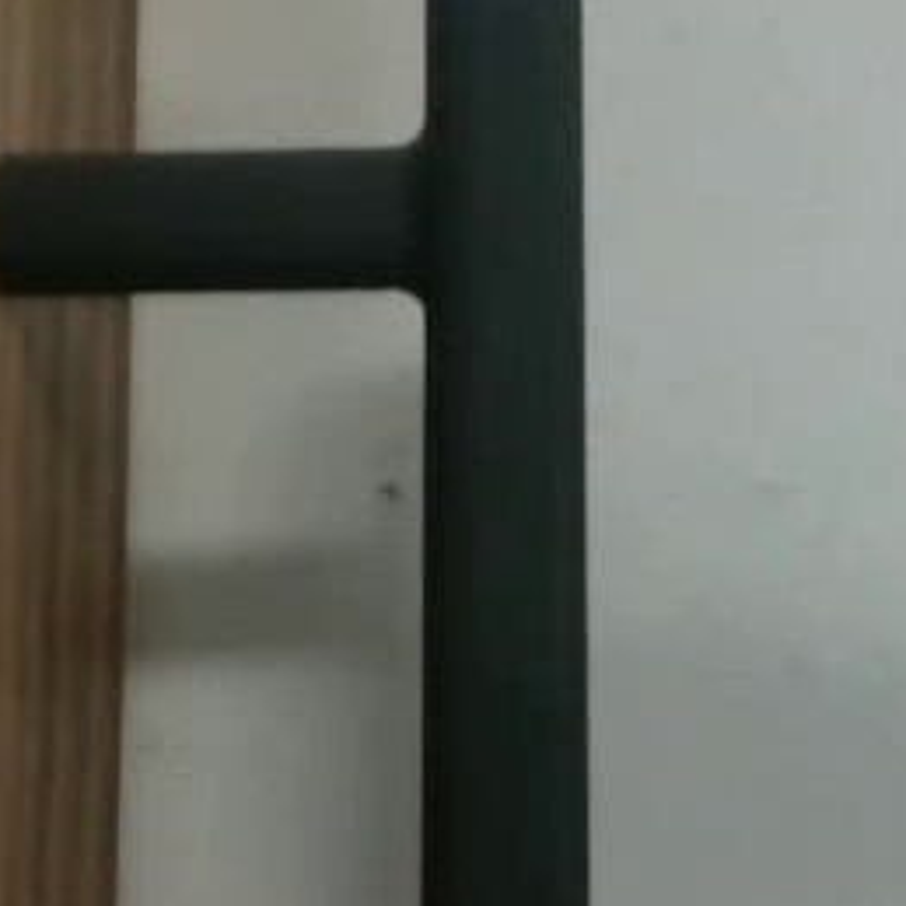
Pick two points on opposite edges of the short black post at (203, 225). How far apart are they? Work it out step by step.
Actual span ~ 1.1 cm
Endpoints: (202, 151), (204, 291)
Apparent span = sqrt((204 - 202)**2 + (291 - 151)**2) = 140 px
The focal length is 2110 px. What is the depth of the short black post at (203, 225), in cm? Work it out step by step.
Distance from the camera = focal length * actual span / apparent span = 2110 * 1.1 / 140 = 16.6 cm
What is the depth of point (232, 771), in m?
0.260
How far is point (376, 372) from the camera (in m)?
0.267
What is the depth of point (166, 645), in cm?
26.3
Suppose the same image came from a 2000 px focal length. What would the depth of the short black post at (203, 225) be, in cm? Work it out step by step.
Distance from the camera = focal length * actual span / apparent span = 2000 * 1.1 / 140 = 15.7 cm
